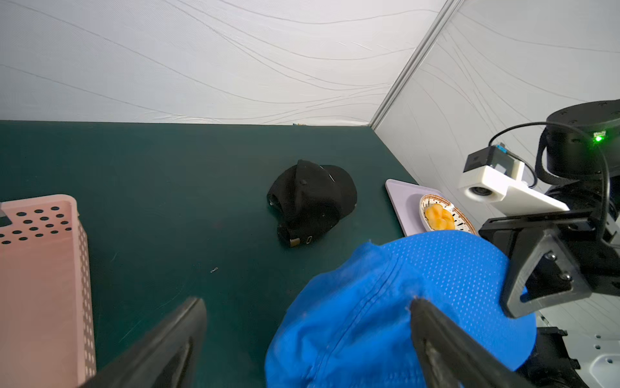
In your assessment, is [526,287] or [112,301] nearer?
[526,287]

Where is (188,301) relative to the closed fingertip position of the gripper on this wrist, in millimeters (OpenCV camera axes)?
(-48, -7, -7)

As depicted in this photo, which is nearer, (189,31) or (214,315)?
(214,315)

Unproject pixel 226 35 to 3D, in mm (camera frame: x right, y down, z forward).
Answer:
(-176, -312, 478)

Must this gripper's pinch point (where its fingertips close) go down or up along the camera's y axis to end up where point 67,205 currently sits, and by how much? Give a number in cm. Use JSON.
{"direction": "up", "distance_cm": 2.9}

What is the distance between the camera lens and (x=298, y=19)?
523 mm

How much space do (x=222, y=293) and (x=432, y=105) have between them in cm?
83.7

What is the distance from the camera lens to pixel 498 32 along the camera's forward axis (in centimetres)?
61.1

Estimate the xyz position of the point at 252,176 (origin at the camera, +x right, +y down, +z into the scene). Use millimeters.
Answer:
(-134, -26, 533)

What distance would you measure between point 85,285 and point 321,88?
0.68m

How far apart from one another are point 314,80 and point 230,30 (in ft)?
0.89

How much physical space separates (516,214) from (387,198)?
447 mm

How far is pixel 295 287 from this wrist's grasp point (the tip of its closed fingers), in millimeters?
340

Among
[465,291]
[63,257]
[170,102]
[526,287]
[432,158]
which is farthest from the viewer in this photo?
[432,158]

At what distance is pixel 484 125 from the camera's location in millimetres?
661

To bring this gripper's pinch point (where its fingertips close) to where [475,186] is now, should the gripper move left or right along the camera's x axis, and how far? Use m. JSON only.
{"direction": "right", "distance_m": 0.173}

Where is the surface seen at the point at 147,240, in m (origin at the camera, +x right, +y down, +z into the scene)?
(-0.268, 0.084, 0.365)

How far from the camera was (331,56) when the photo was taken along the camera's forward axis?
0.64 meters

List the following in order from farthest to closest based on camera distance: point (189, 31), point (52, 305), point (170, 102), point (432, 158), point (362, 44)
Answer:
point (432, 158) > point (362, 44) > point (170, 102) > point (189, 31) > point (52, 305)

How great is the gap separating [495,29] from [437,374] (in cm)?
86.9

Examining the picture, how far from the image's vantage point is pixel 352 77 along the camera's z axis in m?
0.73

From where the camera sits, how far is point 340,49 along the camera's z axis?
2.083 ft

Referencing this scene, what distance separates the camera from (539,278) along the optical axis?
21.7 centimetres

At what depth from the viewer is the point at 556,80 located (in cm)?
53.6

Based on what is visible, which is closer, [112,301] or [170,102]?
[112,301]

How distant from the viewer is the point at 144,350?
0.07 m

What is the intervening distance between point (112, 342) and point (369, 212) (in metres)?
0.55
